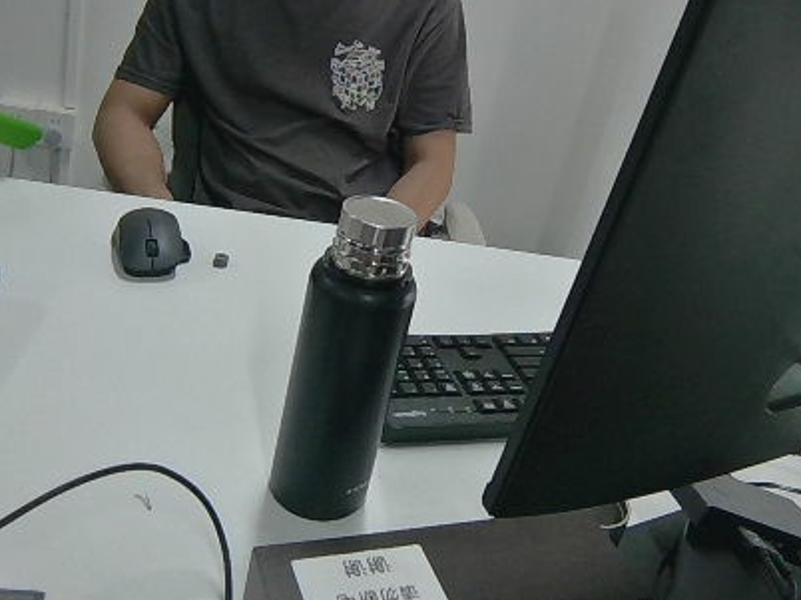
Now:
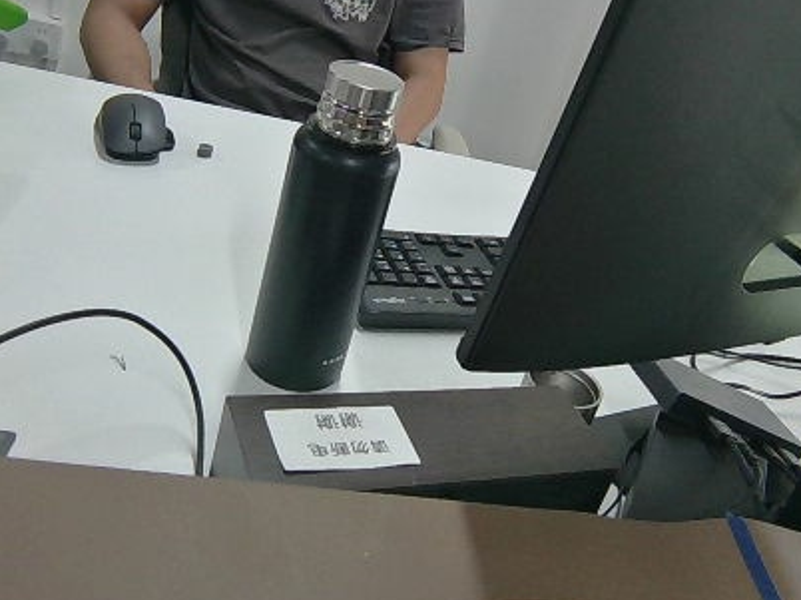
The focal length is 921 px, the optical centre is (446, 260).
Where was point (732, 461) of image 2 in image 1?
[765, 574]
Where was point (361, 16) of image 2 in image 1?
[369, 105]
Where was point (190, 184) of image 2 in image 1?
[207, 298]
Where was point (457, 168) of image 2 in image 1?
[472, 260]
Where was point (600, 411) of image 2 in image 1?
[629, 525]
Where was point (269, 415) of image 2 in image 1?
[297, 565]
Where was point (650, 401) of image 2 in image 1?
[678, 508]
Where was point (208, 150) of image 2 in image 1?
[223, 260]
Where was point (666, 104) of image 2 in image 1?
[681, 256]
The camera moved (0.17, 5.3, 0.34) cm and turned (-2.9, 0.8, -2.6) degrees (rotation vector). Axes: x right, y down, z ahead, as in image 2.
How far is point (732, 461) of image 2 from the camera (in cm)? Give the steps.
Same point in image 1: (765, 574)
Lens distortion: small
With the camera's turn undone = (765, 574) rotated by (2.9, -0.8, 2.6) degrees = (732, 535)
Disparity in y = 535 - 461 = 74 px
Pixels from centre = 535 - 260 = 275 px
Depth = (focal length * move down - pixels from centre * move ahead) / disparity = (921 * 5.3 - 275 * 0.34) / 74 = (4881.3 - 93.5) / 74 = 4787.8 / 74 = 64.7 cm
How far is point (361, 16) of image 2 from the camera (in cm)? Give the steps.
Same point in image 1: (369, 105)
Lens distortion: small
With the camera's turn undone = (369, 105) rotated by (2.9, -0.8, 2.6) degrees = (363, 53)
Disparity in y = 53 - 16 = 37 px
Pixels from centre = 53 - 260 = -207 px
Depth = (focal length * move down - pixels from centre * move ahead) / disparity = (921 * 5.3 - (-207) * 0.34) / 37 = (4881.3 - (-70.38)) / 37 = 4951.68 / 37 = 133.8 cm
